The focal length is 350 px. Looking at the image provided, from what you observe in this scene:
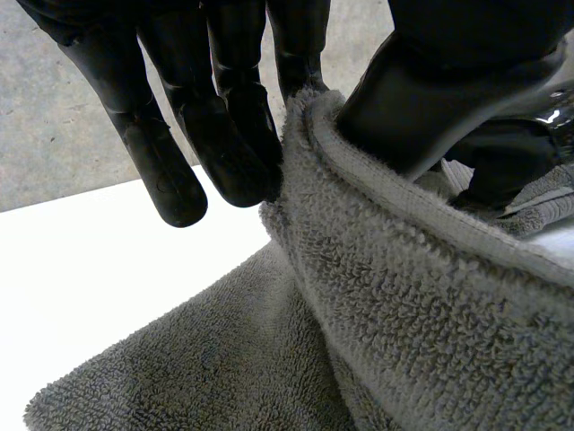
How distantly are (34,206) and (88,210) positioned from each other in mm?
126

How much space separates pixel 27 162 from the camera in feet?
1.91

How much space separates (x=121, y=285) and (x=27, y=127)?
374 millimetres

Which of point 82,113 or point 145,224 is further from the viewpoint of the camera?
point 82,113

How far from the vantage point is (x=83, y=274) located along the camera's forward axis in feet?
1.32

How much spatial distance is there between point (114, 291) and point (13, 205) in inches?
14.69

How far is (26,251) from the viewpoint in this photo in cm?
44.9

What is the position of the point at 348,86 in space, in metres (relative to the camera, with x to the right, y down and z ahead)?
(0.132, -0.288, 0.766)

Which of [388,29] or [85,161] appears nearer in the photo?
[85,161]

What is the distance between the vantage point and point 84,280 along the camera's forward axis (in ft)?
1.29

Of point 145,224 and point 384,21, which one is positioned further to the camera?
point 384,21

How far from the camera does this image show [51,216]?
54.5 centimetres

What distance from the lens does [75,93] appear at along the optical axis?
0.57 meters

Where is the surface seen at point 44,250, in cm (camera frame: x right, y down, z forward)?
(-31.5, 4.1, 45.2)

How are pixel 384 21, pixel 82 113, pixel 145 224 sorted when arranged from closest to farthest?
pixel 145 224 < pixel 82 113 < pixel 384 21

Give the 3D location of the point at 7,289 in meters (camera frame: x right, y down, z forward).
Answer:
(-0.307, 0.078, 0.382)

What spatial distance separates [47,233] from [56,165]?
0.539 ft

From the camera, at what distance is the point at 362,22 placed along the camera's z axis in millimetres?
728

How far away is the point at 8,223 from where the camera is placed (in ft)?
1.76

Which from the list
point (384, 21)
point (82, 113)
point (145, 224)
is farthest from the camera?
point (384, 21)

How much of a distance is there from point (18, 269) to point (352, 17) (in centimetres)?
71.9

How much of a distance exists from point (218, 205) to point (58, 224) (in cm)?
23.8

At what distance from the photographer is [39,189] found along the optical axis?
601mm
